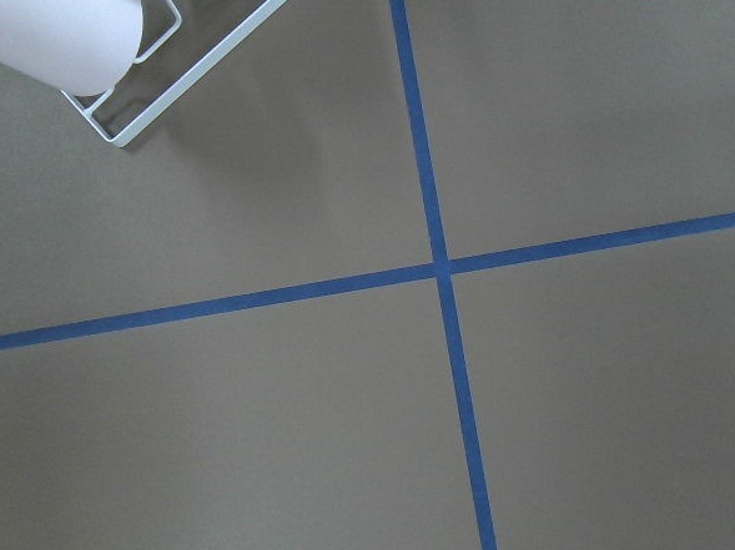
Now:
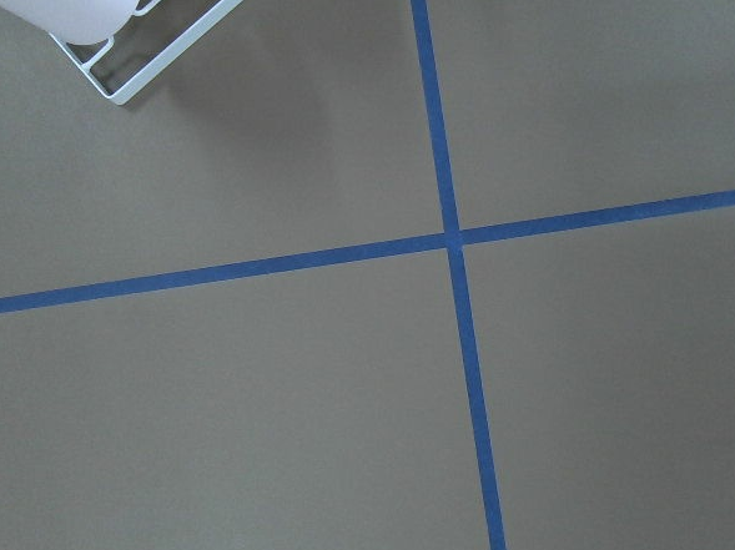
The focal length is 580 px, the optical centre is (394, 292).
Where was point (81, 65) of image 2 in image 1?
[84, 110]
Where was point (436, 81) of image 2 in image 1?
[422, 118]
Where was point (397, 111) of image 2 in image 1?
[385, 147]
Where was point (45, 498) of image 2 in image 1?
[53, 526]
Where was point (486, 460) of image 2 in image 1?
[478, 483]
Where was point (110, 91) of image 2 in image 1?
[111, 135]
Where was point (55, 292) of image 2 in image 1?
[61, 327]
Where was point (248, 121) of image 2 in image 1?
[244, 160]
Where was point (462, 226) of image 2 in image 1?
[450, 256]
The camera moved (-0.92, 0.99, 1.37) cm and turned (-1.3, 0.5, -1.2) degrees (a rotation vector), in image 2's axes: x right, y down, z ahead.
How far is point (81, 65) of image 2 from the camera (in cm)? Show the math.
Same point in image 1: (84, 110)
Lens distortion: small
Without the rotation = (84, 110) rotated by (1.3, -0.5, 1.2) degrees = (79, 88)
Disparity in y = 88 - 65 = 23 px
Pixels from centre = 88 - 292 = -204 px
Depth = (focal length * move down - pixels from centre * move ahead) / disparity = (580 * 0.99 - (-204) * 1.37) / 23 = (574.2 - (-279.48)) / 23 = 853.68 / 23 = 37.1 cm
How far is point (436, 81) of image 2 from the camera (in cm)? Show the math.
Same point in image 1: (422, 118)
Lens distortion: small
Without the rotation = (422, 118) rotated by (1.3, -0.5, 1.2) degrees = (421, 104)
Disparity in y = 104 - 81 = 23 px
Pixels from centre = 104 - 292 = -188 px
Depth = (focal length * move down - pixels from centre * move ahead) / disparity = (580 * 0.99 - (-188) * 1.37) / 23 = (574.2 - (-257.56)) / 23 = 831.76 / 23 = 36.2 cm
